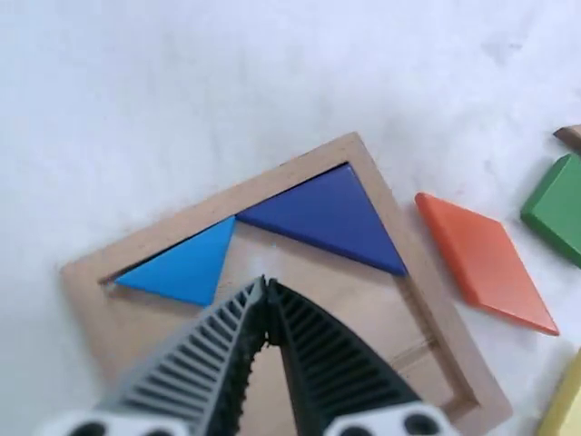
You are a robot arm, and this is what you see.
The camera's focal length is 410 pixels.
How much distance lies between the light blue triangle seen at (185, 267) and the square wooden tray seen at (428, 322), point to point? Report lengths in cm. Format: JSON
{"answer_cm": 8.9}

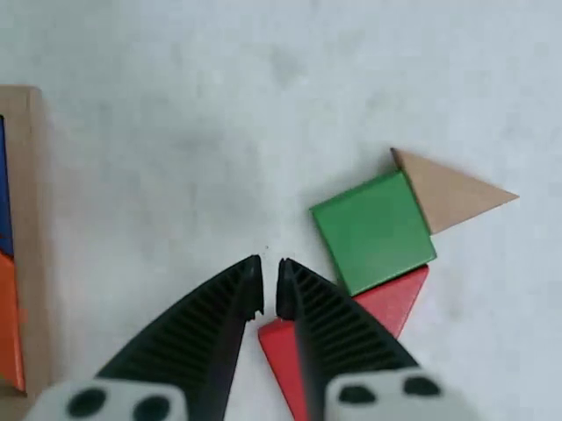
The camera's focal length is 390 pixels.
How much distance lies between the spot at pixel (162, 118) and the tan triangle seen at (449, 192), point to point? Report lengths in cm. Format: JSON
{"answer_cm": 10.7}

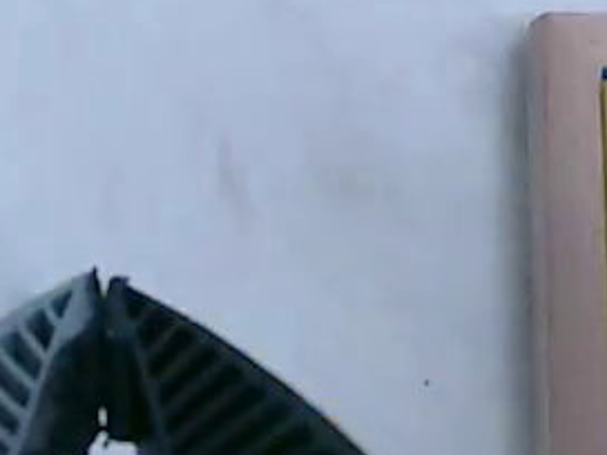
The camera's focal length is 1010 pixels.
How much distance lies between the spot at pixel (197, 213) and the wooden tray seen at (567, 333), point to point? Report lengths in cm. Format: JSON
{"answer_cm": 6.2}

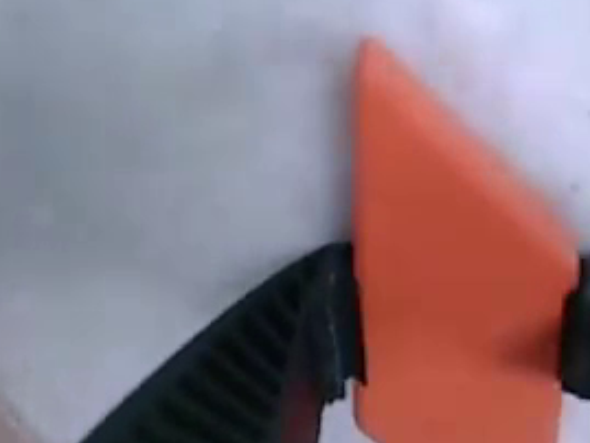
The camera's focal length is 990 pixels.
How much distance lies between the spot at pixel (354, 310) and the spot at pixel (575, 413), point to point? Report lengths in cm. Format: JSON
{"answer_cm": 3.3}

